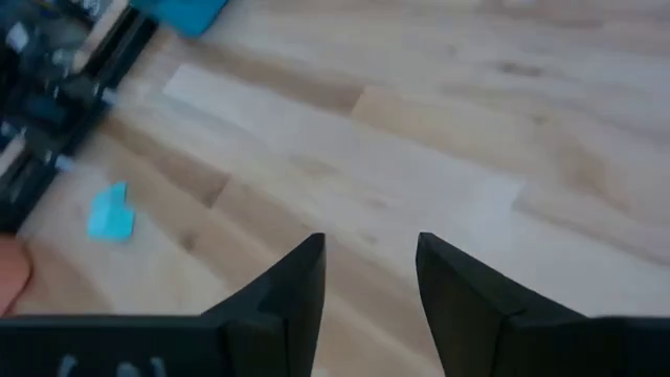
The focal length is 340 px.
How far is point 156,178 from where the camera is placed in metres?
0.377

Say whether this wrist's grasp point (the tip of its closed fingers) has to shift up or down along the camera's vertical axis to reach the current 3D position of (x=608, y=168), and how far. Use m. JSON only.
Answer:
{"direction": "up", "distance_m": 0.032}

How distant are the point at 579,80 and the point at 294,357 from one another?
265 millimetres

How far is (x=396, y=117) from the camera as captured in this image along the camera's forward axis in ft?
0.917

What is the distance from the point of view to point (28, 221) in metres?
0.454

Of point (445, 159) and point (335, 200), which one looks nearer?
point (445, 159)

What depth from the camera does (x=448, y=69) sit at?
0.276 meters

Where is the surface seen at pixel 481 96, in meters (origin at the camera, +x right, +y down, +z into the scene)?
(0.108, -0.072, 0.256)

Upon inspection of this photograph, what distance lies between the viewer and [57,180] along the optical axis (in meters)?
0.463

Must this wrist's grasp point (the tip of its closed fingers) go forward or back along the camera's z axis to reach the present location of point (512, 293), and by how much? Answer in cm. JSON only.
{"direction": "back", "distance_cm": 4.4}

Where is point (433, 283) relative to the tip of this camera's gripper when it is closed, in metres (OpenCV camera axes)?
(0.014, 0.005, -0.022)

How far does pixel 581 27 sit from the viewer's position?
244 millimetres

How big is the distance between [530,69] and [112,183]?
0.453m

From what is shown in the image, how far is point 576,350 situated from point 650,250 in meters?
0.202

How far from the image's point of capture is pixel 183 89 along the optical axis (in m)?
0.415

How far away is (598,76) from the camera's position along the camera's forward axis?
0.227m

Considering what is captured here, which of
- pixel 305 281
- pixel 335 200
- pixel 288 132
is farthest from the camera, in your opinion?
pixel 288 132

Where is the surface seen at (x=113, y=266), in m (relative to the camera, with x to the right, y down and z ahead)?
(-0.240, 0.081, 0.355)

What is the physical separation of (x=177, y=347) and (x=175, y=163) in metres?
0.379

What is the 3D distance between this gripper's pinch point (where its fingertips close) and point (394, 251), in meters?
0.138

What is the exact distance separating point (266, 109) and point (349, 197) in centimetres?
14.1

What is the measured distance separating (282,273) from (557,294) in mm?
189

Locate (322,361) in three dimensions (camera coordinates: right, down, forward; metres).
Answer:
(-0.011, 0.119, 0.234)

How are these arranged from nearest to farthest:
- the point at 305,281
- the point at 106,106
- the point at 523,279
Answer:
the point at 305,281
the point at 523,279
the point at 106,106

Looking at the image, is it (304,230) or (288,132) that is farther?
(288,132)

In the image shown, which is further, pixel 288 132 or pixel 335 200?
pixel 288 132

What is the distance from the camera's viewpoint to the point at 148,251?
1.120 feet
